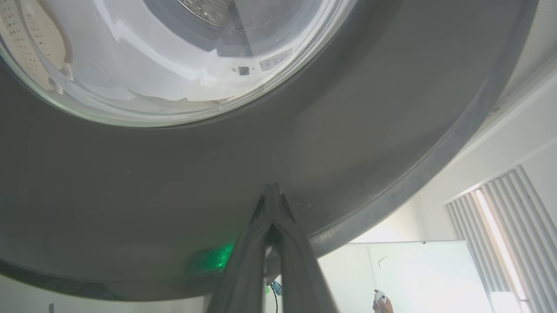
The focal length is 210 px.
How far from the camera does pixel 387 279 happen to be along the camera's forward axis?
1.238 meters

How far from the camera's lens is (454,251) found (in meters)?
1.329

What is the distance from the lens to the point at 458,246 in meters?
1.357

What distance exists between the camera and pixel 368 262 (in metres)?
1.306

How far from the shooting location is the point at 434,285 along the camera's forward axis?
1.198m

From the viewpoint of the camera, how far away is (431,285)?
1198mm

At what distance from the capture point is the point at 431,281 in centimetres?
121.7

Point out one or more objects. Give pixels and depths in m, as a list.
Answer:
- white board (417, 274): 1.244 m

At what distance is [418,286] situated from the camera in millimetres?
1200
